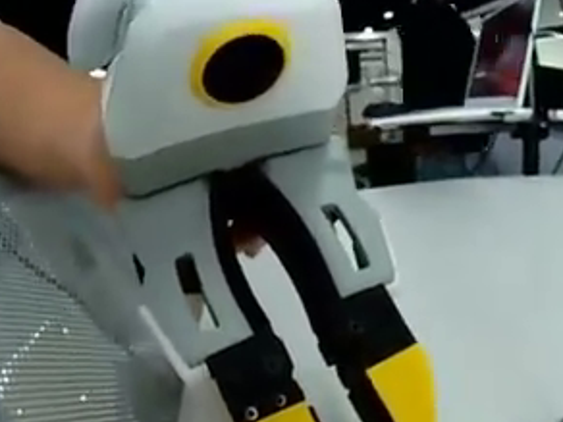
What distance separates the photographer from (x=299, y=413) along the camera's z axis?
0.097 m

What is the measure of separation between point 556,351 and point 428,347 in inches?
2.84

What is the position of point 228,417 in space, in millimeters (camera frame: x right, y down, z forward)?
(-30, 97, 182)

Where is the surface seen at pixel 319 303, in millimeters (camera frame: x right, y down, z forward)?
(12, 29, 126)

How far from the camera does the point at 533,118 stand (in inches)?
23.86

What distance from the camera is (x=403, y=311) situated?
24.3 centimetres

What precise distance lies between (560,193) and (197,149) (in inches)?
21.85

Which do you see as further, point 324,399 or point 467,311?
point 467,311

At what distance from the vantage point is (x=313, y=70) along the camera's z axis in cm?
10.0

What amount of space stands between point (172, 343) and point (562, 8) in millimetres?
4486

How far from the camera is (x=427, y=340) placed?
0.208 m

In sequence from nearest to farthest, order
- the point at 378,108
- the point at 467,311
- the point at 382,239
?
1. the point at 382,239
2. the point at 467,311
3. the point at 378,108

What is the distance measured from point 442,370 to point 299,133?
0.459ft

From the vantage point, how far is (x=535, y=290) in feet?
0.783

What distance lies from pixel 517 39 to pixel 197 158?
68.4 cm

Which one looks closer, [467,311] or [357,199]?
[357,199]

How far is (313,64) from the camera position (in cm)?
9.9

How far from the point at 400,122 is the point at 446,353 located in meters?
0.506

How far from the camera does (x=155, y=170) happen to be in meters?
0.107

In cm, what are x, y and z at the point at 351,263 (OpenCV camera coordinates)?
(2.2, 1.6, 12.3)

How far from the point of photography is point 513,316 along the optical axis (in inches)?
8.37

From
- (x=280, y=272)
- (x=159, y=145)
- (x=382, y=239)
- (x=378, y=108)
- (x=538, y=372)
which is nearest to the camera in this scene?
(x=159, y=145)

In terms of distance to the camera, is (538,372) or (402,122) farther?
(402,122)
